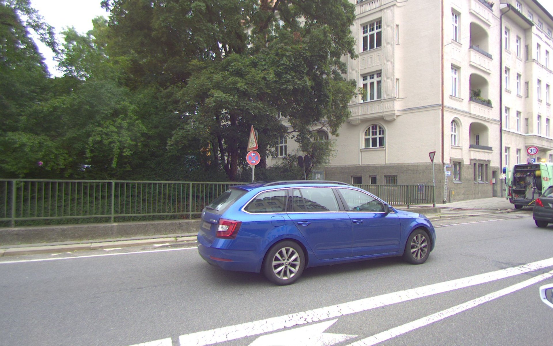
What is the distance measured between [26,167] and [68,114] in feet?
8.14

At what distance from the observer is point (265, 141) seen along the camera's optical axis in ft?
43.5

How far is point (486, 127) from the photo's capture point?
79.8ft

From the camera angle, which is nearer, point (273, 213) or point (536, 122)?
point (273, 213)

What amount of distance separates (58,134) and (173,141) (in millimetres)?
4778

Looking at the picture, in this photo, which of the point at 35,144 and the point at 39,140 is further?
the point at 35,144

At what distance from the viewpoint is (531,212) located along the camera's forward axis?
9396 mm

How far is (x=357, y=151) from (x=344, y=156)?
128 cm

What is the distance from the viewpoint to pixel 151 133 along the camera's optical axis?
1387cm

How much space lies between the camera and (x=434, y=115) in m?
20.1

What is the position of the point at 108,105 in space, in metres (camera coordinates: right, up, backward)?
(-6.44, 2.52, -10.74)

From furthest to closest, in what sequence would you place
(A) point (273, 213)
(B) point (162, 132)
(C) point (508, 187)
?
(C) point (508, 187) > (B) point (162, 132) > (A) point (273, 213)

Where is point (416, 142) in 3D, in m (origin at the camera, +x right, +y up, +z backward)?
(10.11, 2.28, -20.87)

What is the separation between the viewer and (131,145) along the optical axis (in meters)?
12.7

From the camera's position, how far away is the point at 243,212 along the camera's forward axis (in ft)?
12.9

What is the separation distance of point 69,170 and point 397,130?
20566 millimetres

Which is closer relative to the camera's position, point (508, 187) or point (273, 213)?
point (273, 213)

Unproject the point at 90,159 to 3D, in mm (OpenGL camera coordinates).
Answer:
(-7755, 634, -11716)

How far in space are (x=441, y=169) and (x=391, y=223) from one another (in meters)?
17.9

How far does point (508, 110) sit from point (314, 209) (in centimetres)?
3156

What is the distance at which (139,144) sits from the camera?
438 inches

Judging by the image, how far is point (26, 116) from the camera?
33.5ft

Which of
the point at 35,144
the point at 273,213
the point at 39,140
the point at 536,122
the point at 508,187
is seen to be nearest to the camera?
the point at 273,213
